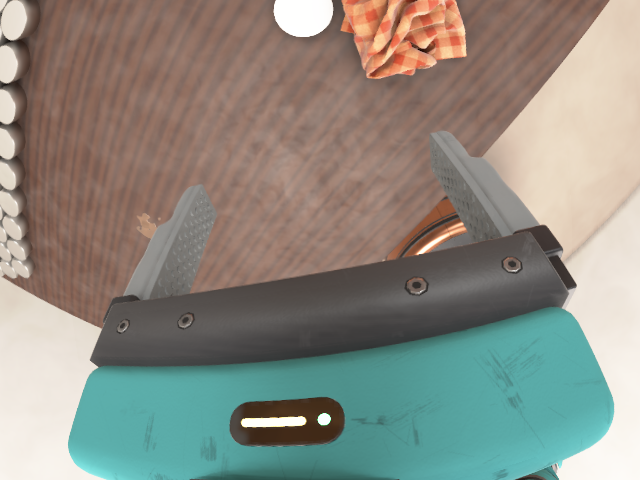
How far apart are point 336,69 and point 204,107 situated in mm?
182

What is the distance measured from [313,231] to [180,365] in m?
0.477

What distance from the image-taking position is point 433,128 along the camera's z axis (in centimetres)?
41.6

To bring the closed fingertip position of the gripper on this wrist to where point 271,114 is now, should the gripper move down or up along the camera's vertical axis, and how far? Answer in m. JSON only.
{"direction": "up", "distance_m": 0.135}

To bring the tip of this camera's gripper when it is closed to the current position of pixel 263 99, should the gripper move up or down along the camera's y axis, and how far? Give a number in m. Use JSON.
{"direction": "up", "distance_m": 0.152}

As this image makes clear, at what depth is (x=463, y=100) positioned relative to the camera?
0.386 metres

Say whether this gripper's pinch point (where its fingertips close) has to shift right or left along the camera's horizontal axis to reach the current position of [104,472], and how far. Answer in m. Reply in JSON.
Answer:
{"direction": "left", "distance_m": 0.041}

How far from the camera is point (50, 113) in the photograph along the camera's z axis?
35.9cm

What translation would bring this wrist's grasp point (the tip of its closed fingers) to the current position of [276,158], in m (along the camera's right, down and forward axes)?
(-0.060, -0.085, 0.296)

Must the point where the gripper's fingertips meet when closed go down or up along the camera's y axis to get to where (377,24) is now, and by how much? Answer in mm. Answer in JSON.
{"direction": "up", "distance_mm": 198}

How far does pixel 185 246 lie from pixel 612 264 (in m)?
2.194

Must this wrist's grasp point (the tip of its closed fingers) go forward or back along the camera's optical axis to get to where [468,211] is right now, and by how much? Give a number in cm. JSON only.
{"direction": "back", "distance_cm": 4.4}

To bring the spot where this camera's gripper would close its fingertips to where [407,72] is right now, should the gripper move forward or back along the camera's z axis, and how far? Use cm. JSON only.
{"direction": "forward", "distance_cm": 19.2}

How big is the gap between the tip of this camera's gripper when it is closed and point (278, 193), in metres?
0.343

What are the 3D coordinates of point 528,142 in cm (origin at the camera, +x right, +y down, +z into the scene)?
(93.0, -43.5, 117.7)

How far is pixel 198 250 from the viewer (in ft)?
0.448

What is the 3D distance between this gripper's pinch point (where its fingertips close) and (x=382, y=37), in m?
0.235

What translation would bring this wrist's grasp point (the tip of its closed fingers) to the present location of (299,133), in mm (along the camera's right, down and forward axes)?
(-26, -114, 271)

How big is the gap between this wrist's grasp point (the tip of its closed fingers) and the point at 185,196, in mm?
63

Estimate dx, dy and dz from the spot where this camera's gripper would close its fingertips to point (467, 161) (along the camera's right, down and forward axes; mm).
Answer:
(58, 2, -40)
